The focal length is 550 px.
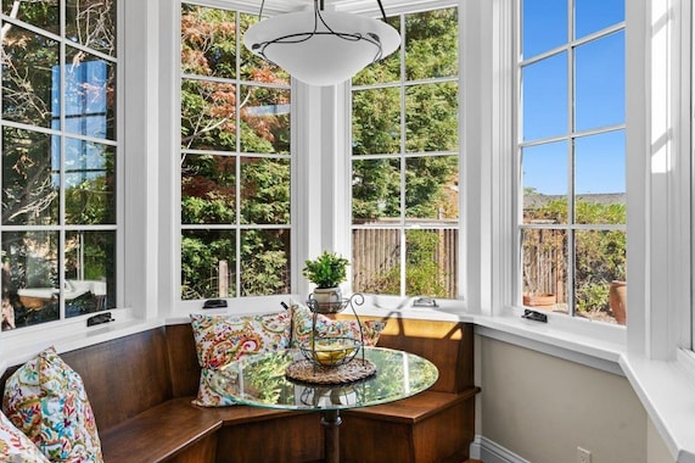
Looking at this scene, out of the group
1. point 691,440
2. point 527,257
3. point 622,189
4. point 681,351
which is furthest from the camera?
point 527,257

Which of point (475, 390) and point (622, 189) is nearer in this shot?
point (622, 189)

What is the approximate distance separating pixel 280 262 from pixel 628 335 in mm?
1853

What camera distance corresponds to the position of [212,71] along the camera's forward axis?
307cm

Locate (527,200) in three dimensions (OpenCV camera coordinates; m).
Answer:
(0.91, -0.16, 2.78)

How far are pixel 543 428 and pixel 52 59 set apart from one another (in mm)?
2771

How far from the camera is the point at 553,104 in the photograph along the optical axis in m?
2.64

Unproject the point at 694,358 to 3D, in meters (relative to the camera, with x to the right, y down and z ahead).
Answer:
(1.08, 0.40, 1.72)

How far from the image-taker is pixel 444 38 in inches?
120

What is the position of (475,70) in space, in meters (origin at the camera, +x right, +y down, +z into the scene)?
(0.68, -0.86, 2.91)

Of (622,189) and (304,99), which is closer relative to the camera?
(622,189)

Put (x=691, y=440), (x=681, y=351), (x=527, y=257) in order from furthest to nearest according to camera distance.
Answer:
(x=527, y=257) → (x=681, y=351) → (x=691, y=440)

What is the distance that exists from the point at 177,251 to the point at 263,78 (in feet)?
3.66

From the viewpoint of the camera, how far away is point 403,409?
8.55 ft

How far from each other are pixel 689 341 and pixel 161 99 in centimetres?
260

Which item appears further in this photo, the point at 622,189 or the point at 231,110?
the point at 231,110

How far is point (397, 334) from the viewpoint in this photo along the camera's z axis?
294 cm

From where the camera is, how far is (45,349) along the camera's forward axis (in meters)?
2.14

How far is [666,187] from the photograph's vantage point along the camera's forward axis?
1.90 metres

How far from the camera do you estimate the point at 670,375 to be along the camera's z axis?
176 centimetres

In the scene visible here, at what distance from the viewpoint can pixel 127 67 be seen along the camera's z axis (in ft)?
9.19

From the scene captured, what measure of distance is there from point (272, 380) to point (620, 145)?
1.68 meters

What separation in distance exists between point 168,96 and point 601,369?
2439mm
